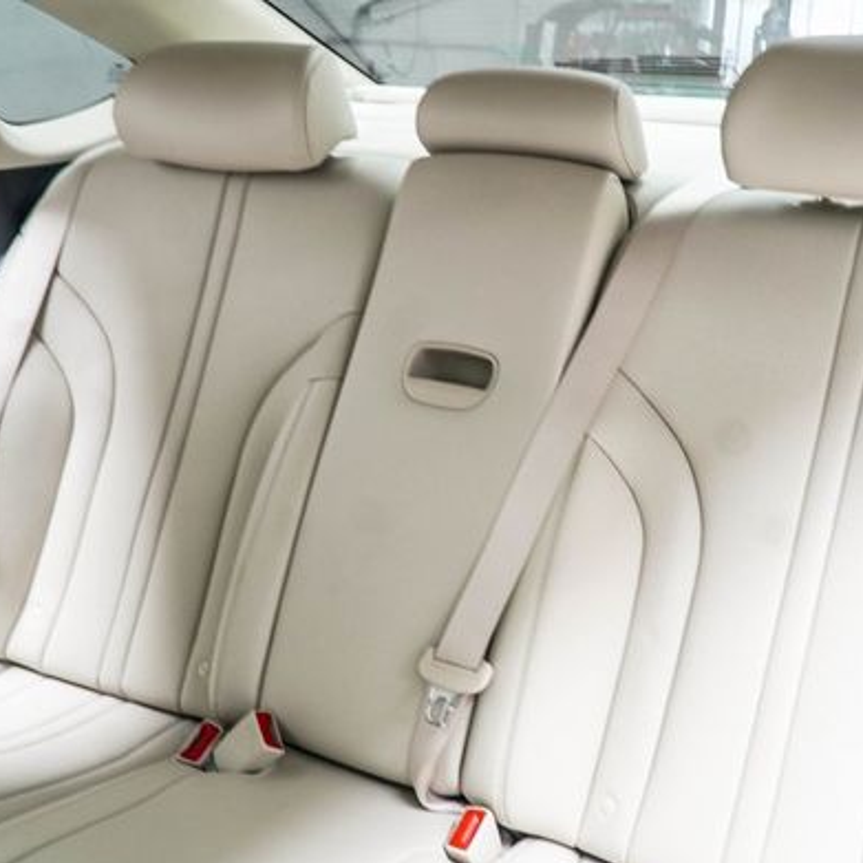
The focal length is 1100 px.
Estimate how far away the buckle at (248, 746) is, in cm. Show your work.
Endpoints: (211, 752), (285, 752)
Actual size ≈ 7.4 cm
Size in pixels = 285 - 211 = 74 px
Depth = focal length * actual size / size in pixels = 1100 * 7.4 / 74 = 110.0 cm
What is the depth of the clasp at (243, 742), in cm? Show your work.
Endpoints: (211, 752), (285, 752)
Actual size ≈ 7.4 cm
Size in pixels = 285 - 211 = 74 px
Depth = focal length * actual size / size in pixels = 1100 * 7.4 / 74 = 110.0 cm
